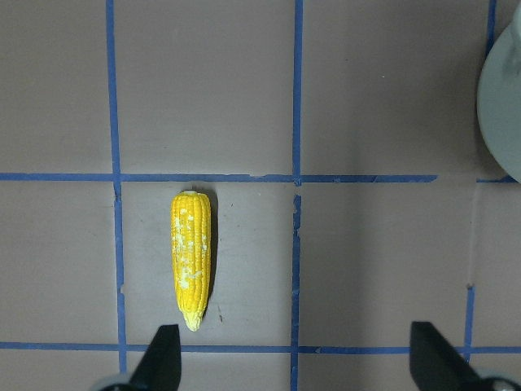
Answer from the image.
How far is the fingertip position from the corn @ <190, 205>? 0.323 m
